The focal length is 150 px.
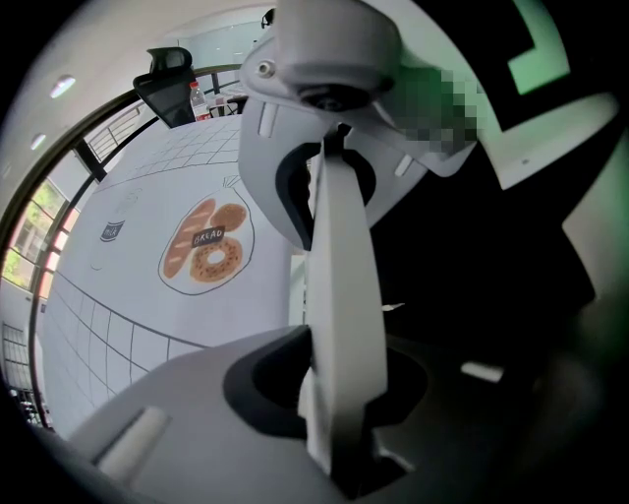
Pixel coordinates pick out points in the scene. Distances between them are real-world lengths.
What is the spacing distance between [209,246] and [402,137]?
0.664 ft

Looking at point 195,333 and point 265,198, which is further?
point 195,333

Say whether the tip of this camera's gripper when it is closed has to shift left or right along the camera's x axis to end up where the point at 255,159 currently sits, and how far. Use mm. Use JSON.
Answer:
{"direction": "left", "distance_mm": 38}

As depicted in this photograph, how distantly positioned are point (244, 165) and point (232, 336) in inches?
5.62

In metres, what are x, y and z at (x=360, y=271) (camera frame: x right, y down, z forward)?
(0.020, 0.009, 0.067)

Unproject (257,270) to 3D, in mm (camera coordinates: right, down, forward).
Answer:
(-66, 19, 152)

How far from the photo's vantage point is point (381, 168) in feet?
0.210

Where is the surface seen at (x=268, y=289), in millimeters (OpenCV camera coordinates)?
(-50, 39, 145)

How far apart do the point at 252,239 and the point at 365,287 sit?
0.148 m

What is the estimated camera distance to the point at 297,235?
0.108m

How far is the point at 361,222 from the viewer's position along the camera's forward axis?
77 millimetres

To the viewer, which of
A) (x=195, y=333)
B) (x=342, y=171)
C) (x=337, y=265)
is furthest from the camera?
(x=195, y=333)

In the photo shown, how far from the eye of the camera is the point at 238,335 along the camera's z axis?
12.0 centimetres

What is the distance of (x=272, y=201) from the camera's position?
82 millimetres

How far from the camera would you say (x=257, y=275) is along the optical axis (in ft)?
0.491

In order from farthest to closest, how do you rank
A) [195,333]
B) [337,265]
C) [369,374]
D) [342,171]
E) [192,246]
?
[192,246] > [195,333] > [342,171] > [337,265] > [369,374]

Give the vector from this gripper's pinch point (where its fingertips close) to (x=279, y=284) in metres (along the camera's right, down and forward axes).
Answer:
(-0.048, -0.019, 0.039)

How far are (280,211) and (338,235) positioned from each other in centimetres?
4.1

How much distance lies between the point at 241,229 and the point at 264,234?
3.2 centimetres

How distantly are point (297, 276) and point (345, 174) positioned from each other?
0.356 feet

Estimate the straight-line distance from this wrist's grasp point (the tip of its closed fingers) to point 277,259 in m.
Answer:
0.086

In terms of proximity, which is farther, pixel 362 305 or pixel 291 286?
pixel 291 286

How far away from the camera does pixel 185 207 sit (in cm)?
17.7

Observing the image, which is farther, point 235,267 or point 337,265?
point 235,267

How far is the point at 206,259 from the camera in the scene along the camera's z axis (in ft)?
0.486

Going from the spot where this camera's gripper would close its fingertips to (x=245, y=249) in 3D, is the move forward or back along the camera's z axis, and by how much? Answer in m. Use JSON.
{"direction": "forward", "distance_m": 0.051}

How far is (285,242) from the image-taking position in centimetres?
17.2
